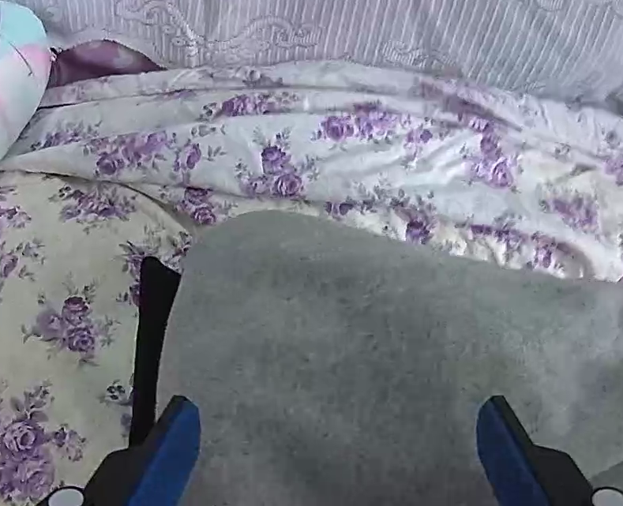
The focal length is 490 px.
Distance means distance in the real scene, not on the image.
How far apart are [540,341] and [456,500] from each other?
0.07m

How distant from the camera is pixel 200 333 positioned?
0.19 metres

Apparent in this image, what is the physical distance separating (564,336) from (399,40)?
0.847ft

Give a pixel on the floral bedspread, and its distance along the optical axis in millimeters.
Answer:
[502,174], 340 millimeters

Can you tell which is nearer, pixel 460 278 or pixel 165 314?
pixel 460 278

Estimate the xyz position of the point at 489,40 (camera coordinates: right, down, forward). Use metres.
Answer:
(0.133, -0.163, 0.327)

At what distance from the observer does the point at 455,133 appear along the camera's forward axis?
0.34 metres

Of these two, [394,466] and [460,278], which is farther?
[460,278]

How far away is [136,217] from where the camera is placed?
33.3 centimetres

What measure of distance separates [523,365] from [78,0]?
1.337ft

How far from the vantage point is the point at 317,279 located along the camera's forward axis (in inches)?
7.58

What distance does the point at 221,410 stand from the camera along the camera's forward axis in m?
0.17

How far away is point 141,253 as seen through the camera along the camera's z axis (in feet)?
1.04

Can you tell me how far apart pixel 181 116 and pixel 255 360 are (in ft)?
0.75

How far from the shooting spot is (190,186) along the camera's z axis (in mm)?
333

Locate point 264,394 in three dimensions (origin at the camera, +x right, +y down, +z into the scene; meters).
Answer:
(-0.017, 0.050, 0.169)

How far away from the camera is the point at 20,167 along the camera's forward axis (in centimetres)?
33.0

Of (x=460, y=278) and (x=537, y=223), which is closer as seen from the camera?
(x=460, y=278)
